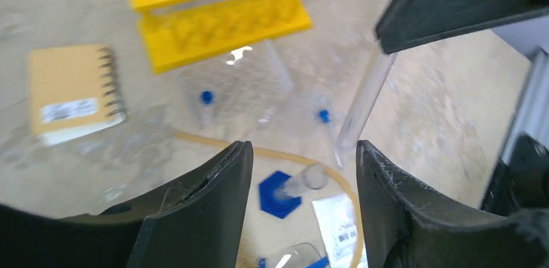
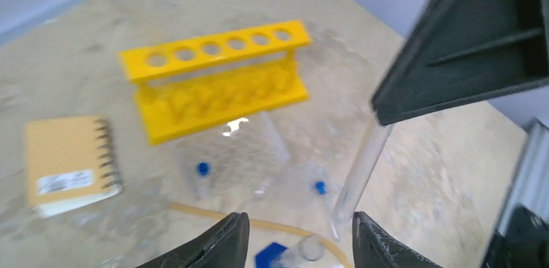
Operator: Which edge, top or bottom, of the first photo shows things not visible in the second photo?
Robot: bottom
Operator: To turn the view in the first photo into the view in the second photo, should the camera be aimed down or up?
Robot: up
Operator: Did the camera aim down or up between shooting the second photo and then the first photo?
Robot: down
